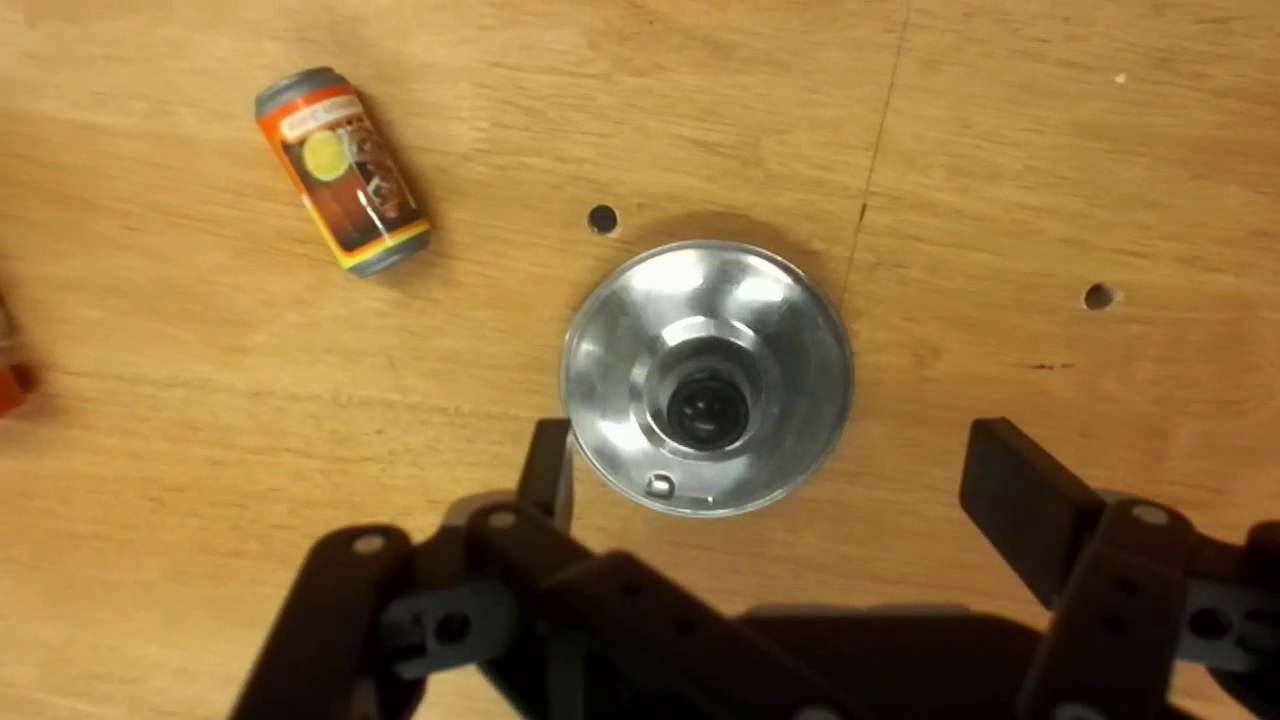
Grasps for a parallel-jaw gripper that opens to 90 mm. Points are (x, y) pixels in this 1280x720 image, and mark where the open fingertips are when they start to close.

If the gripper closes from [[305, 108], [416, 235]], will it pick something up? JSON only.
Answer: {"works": false, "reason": "too_narrow"}

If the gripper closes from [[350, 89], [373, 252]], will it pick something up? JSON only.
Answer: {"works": false, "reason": "too_narrow"}

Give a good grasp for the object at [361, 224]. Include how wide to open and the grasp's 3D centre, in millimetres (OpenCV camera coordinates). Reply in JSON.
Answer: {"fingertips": [[297, 207], [429, 138]], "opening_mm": 48, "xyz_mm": [-86, -58, 225]}

